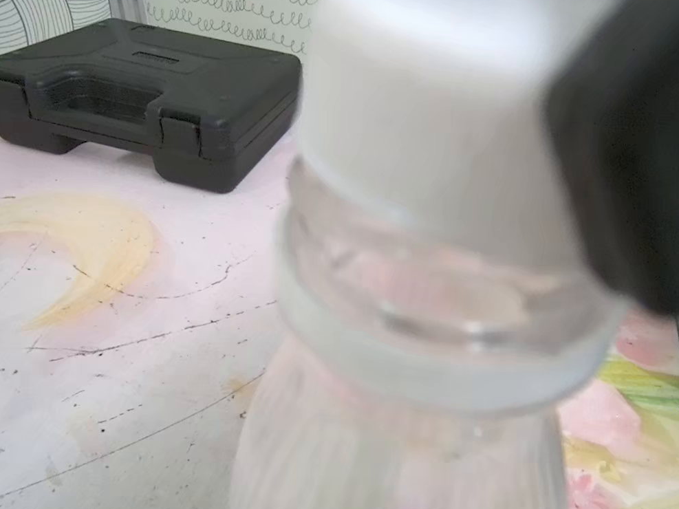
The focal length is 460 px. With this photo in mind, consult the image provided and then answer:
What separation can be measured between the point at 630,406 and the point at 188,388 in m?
0.27

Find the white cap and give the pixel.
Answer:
(438, 98)

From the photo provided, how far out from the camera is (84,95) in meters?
0.45

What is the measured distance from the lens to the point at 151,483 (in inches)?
8.78

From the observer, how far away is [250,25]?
667 millimetres

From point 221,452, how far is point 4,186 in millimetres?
310

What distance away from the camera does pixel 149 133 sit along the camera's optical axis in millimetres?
402

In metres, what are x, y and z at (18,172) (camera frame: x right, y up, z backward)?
(-0.272, 0.064, -0.427)

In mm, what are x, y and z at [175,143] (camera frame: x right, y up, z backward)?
(-131, 83, -398)

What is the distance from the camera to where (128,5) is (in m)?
0.72

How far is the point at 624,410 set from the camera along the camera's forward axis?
0.27 meters

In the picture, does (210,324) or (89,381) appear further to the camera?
(210,324)

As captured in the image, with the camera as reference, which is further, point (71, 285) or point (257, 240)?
point (257, 240)

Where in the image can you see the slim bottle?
(389, 499)

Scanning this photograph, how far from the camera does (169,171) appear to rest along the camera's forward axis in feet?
1.38

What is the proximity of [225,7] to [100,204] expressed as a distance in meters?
0.39

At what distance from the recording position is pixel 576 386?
0.07 m

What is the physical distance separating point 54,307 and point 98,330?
3.7 centimetres
